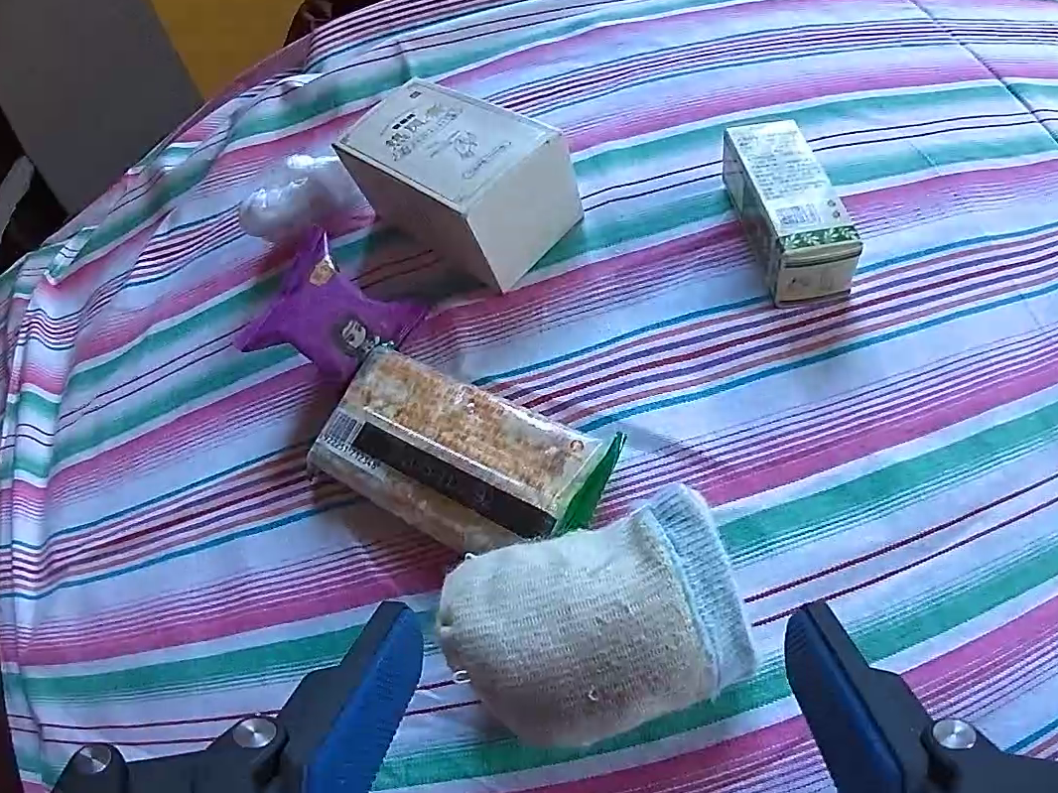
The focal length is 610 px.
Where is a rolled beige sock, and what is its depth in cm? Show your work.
Pixel: (592, 633)
Edge pixels: (457, 677), (735, 579)
Span in the image = sqrt((735 - 457)^2 + (677 - 579)^2) = 295 px
Real span ≈ 7.2 cm
Depth = focal length * real span / span in the image = 610 * 7.2 / 295 = 14.9 cm
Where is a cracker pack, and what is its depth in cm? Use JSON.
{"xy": [458, 455], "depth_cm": 19.1}
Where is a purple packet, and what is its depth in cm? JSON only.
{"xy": [324, 321], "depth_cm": 20.7}
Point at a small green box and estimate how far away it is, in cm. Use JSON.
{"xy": [790, 211], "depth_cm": 19.7}
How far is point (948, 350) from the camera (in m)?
0.20
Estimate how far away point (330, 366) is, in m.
0.21
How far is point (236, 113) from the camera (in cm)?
31.2
